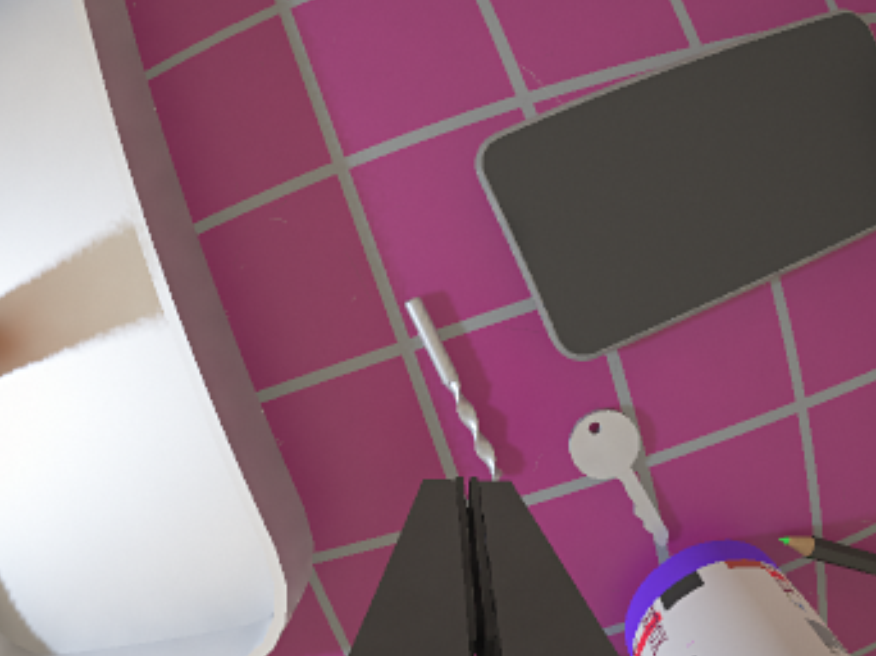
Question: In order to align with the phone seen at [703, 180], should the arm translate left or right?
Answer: right

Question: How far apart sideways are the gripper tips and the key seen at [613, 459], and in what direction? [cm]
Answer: 5.3 right

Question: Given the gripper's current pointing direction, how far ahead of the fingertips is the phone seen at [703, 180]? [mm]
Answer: 80

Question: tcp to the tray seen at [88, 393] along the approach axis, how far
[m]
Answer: 0.087

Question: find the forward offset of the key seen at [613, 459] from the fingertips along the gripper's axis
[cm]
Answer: 6.4

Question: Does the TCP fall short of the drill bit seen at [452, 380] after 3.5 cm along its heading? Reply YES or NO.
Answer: YES

